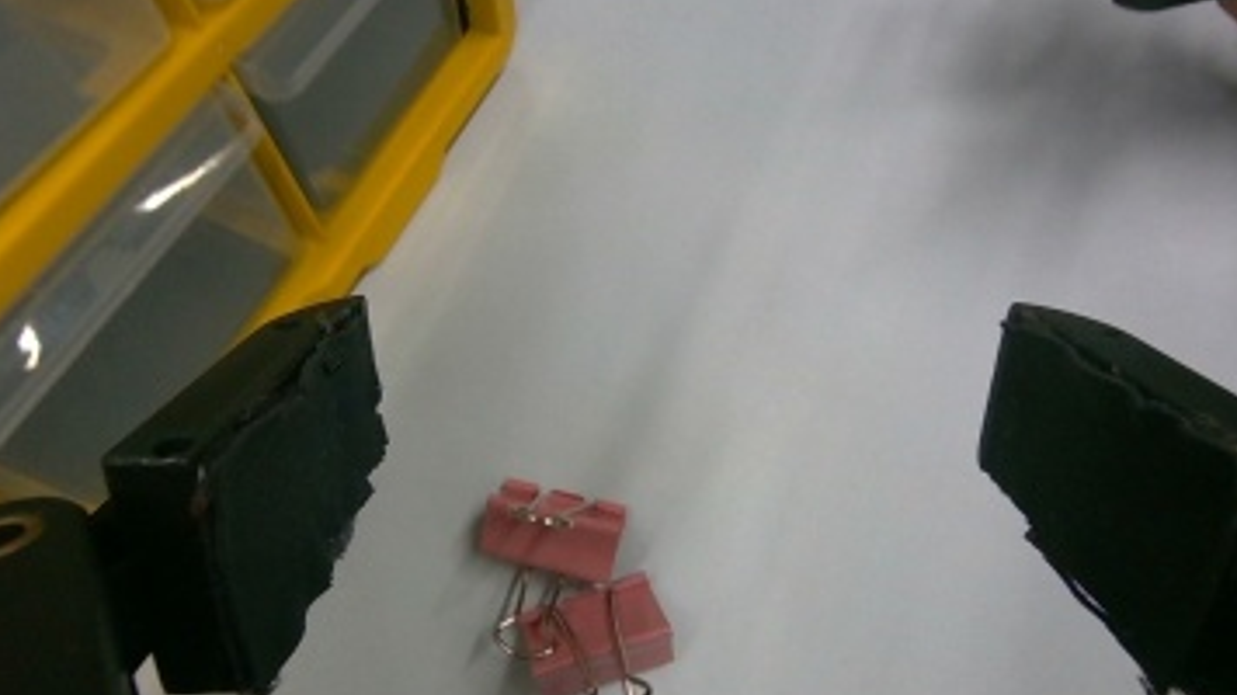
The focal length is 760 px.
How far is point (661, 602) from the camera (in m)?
0.238
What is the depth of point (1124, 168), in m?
0.324
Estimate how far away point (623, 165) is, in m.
0.324
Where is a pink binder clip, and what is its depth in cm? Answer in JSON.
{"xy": [602, 634], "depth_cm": 21.6}
